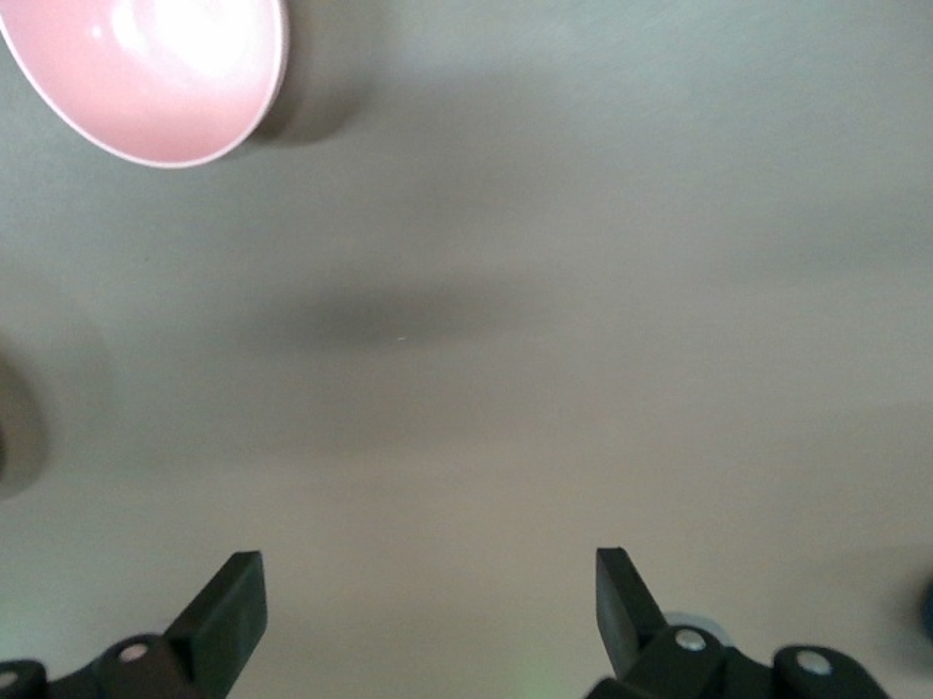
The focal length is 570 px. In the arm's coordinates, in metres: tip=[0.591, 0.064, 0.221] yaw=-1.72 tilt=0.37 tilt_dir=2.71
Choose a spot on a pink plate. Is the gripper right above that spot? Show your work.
Pink plate: at (166, 83)
Where the gripper would land: (485, 287)
Gap right in the picture ≈ -0.174 m
Gap up in the picture ≈ 0.120 m
Picture right, in the arm's axes = (cos(yaw), sin(yaw)) = (cos(-1.72), sin(-1.72)) = (-0.149, -0.989)
Picture up, in the arm's axes = (-sin(yaw), cos(yaw)) = (0.989, -0.149)
Move = gap right × picture right + gap up × picture up = -0.174 × (-0.149, -0.989) + 0.120 × (0.989, -0.149) = (0.145, 0.154) m
New position = tip + move = (0.591, 0.064) + (0.145, 0.154) = (0.736, 0.218) m
Distance to move = √(0.145² + 0.154²) = 0.212 m
Lined up (within 0.02 m)? 0.212 ≥ 0.02, so no
